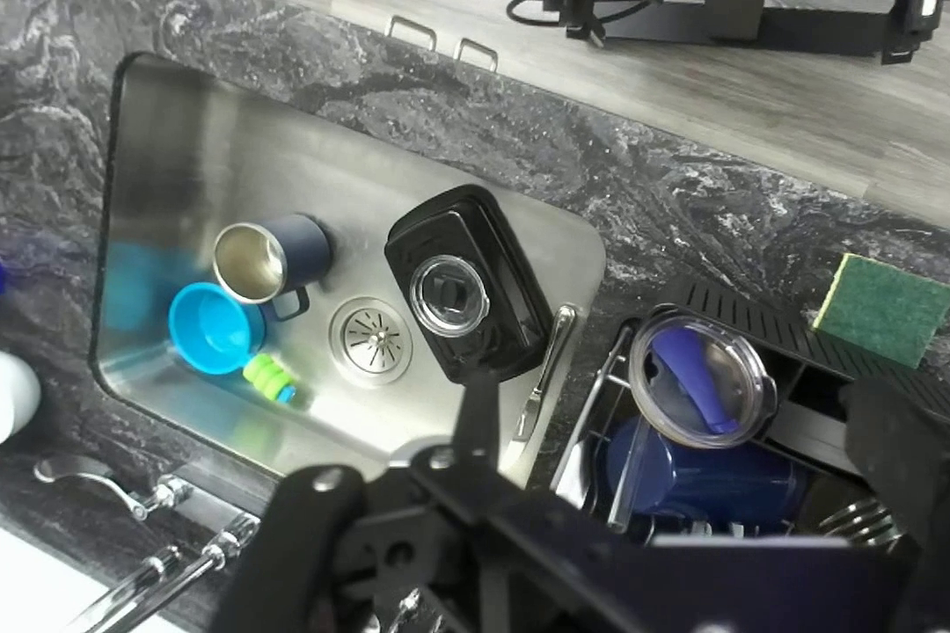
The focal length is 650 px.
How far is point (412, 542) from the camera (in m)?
0.114
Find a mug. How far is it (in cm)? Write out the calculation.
Pixel: (274, 251)
Endpoints: (247, 303), (292, 214)
Span in pixels = sqrt((292 - 247)^2 + (303 - 214)^2) = 100 px
Actual span: about 11.3 cm
Distance from the camera = focal length * actual span / span in pixels = 650 * 11.3 / 100 = 73.5 cm
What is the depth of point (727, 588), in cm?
8.2
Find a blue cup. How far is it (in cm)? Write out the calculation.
Pixel: (216, 326)
Endpoints: (170, 307), (255, 353)
Span in pixels = sqrt((255 - 170)^2 + (353 - 307)^2) = 97 px
Actual span: about 12.5 cm
Distance from the camera = focal length * actual span / span in pixels = 650 * 12.5 / 97 = 83.8 cm
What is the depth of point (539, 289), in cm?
71.7
